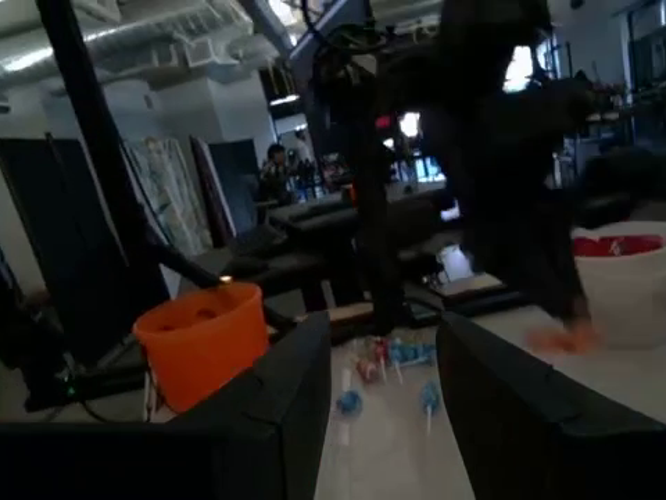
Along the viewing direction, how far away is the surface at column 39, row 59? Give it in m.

~3.977 m

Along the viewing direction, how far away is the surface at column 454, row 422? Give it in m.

~0.091 m

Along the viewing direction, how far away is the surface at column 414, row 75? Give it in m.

~0.359 m

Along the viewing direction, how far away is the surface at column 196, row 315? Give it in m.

~0.689 m

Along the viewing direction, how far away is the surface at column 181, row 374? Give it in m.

~0.555 m

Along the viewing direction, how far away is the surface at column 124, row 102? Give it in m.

~4.667 m

